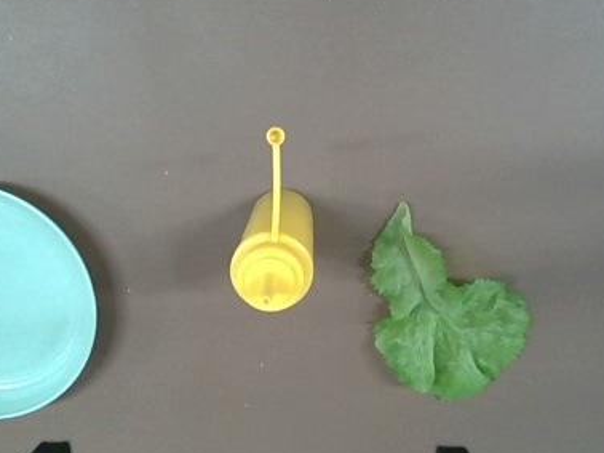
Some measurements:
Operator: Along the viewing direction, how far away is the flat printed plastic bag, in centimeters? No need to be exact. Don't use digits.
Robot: no flat printed plastic bag in this image
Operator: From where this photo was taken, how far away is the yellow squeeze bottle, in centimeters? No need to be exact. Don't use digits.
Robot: thirty-four centimetres
